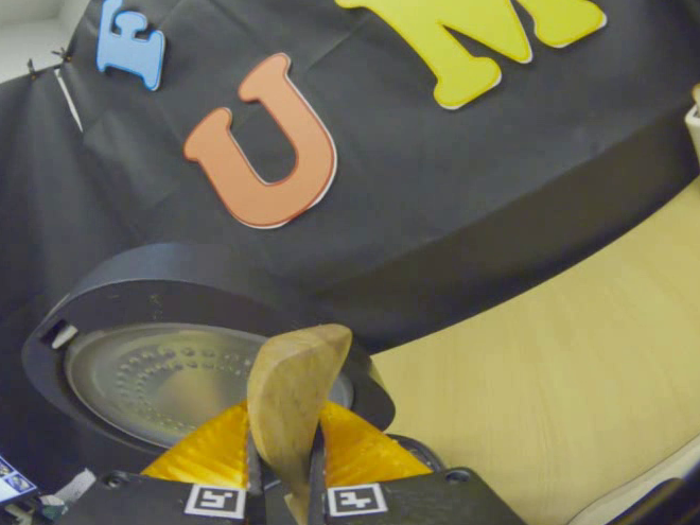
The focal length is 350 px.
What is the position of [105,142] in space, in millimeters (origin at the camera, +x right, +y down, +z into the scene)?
(-712, -426, 804)

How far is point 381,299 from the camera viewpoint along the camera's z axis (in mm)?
728

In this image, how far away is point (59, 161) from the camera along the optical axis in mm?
773

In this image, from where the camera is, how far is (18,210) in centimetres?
67.2

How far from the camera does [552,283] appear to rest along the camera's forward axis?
530 mm

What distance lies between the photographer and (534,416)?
33.3 cm

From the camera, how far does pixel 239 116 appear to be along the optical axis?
0.649 meters

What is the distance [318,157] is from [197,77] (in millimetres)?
370

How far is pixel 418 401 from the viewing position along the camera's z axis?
1.573 ft

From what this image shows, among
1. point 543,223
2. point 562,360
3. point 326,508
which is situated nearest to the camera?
point 326,508

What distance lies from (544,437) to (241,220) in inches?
29.15

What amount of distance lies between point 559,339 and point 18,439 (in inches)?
47.45

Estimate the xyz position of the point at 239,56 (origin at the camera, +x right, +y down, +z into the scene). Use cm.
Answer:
(-20.4, -49.2, 58.5)

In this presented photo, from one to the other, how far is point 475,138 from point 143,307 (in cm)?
54.4

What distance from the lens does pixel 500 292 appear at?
63.3 cm

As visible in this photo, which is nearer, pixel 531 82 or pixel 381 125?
pixel 531 82

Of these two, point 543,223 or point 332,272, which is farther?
point 332,272

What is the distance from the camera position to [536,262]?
57.7 cm

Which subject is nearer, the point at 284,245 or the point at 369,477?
the point at 369,477

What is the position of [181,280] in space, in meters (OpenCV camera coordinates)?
(-0.063, 0.008, 0.122)

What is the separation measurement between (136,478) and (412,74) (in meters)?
0.625

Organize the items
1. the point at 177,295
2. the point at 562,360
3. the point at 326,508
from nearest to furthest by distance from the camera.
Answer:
the point at 326,508 < the point at 177,295 < the point at 562,360

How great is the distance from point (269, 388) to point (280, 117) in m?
0.653
